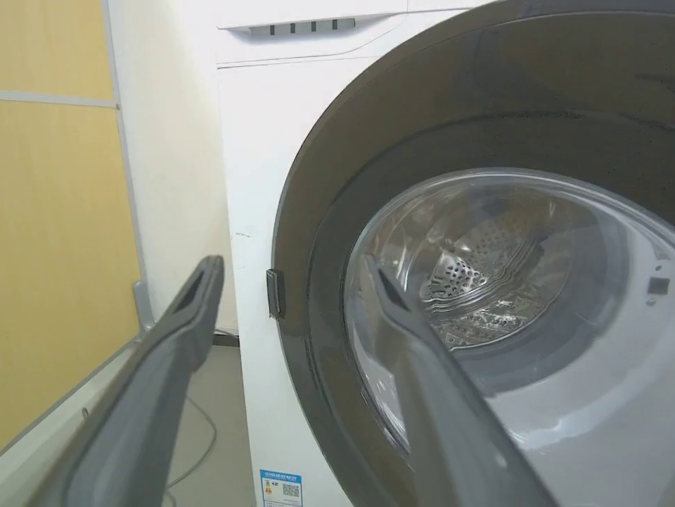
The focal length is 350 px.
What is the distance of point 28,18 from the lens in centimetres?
59.3

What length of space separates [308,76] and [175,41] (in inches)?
27.03

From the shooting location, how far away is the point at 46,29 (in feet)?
2.083

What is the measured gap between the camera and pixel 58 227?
723 millimetres

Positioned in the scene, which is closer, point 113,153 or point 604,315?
point 604,315

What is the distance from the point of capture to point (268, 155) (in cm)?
38.3

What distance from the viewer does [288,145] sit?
1.240ft

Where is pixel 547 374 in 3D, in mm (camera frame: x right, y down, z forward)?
(264, 153, 464)

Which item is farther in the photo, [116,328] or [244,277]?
[116,328]

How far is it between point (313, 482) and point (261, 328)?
0.937 feet

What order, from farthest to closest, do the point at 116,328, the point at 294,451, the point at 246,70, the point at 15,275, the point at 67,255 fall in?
the point at 116,328
the point at 67,255
the point at 15,275
the point at 294,451
the point at 246,70

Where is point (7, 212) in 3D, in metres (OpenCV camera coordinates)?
(-0.660, -0.082, 0.602)

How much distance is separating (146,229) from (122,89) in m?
0.404

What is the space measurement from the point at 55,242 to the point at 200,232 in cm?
36.4

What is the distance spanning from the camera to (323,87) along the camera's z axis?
35.9 cm

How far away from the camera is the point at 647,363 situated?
0.436 metres

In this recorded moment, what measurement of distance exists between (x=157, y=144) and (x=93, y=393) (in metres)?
0.709

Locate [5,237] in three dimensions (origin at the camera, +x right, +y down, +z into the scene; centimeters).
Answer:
(-66.3, -3.0, 60.2)

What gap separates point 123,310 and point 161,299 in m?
0.132

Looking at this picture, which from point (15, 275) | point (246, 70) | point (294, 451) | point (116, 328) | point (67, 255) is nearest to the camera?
point (246, 70)

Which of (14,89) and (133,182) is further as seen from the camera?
(133,182)

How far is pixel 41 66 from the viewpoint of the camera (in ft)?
2.082

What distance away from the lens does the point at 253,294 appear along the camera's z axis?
439 mm
